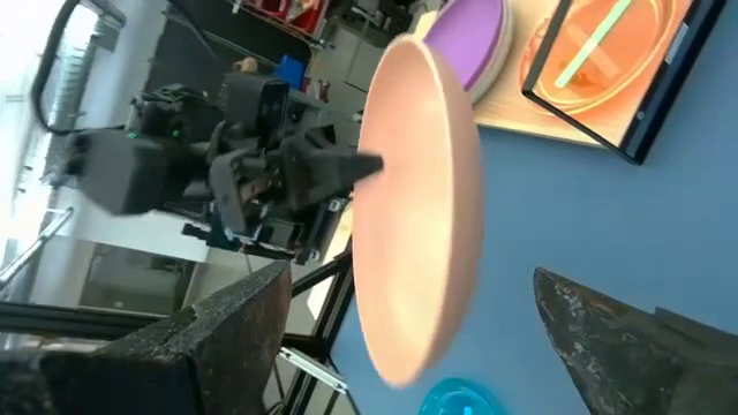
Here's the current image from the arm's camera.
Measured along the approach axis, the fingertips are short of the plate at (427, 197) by 5.6 in.
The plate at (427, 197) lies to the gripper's right.
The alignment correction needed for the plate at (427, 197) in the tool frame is 1.1 in to the right and 1.0 in down.
